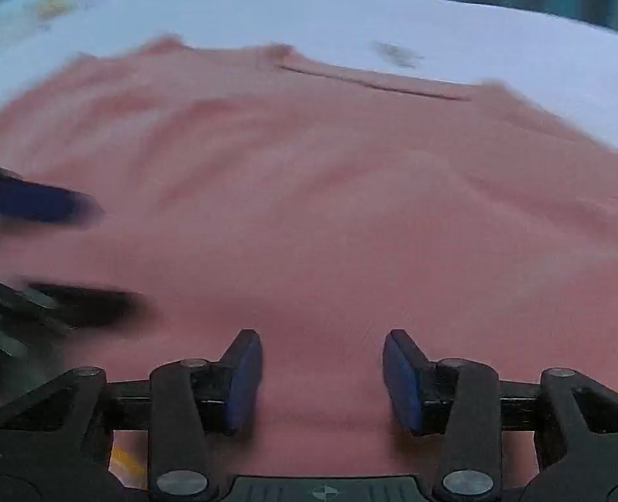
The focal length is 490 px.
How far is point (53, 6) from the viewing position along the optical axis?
0.594 meters

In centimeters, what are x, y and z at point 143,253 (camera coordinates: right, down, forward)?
(-7.2, 0.1, 20.3)

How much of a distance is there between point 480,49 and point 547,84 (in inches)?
3.18

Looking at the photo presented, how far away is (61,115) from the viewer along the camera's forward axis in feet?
1.020

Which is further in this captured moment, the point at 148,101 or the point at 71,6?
the point at 71,6

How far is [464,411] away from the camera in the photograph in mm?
77

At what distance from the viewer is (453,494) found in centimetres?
5.6

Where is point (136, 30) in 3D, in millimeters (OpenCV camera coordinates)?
(-195, -243, 478)

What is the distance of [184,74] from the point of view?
1.168 ft

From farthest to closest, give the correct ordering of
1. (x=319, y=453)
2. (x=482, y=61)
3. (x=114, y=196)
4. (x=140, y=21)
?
(x=140, y=21)
(x=482, y=61)
(x=114, y=196)
(x=319, y=453)

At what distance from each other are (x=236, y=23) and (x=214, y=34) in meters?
0.036

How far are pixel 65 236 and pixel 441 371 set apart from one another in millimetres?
188

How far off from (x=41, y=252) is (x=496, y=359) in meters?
0.200

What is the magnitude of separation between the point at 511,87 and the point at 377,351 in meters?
0.283

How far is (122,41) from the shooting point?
1.503 ft

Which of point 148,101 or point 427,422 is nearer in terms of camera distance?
point 427,422

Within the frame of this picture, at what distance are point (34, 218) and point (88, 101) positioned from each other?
0.144 meters

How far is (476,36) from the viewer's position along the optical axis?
0.418m

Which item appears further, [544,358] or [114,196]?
[114,196]

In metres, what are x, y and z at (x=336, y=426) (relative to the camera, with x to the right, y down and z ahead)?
(0.008, 0.050, 0.131)

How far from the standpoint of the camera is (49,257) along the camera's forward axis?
20.3 cm

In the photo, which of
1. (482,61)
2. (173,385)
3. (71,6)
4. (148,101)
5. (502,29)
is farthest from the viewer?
(71,6)

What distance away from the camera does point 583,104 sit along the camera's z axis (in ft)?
1.061
